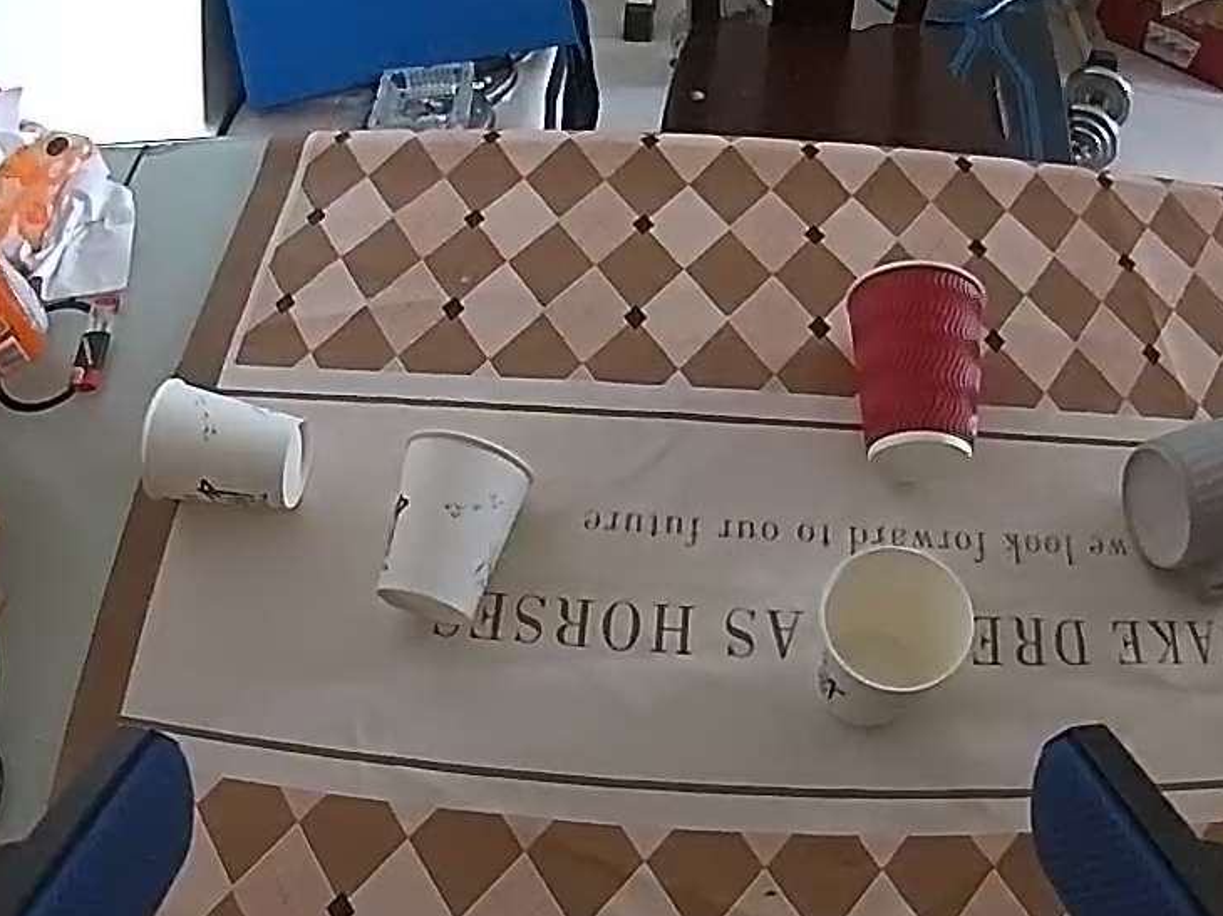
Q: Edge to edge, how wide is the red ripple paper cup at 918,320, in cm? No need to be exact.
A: 7 centimetres.
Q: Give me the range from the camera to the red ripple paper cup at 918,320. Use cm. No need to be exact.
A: 58 centimetres.
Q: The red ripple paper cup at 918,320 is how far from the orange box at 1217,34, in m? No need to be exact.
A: 1.93 metres.
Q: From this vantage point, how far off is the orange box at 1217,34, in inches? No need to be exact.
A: 74 inches.
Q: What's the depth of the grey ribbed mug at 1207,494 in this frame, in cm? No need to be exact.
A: 51 centimetres.
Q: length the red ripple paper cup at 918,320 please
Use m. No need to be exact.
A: 0.13 metres.
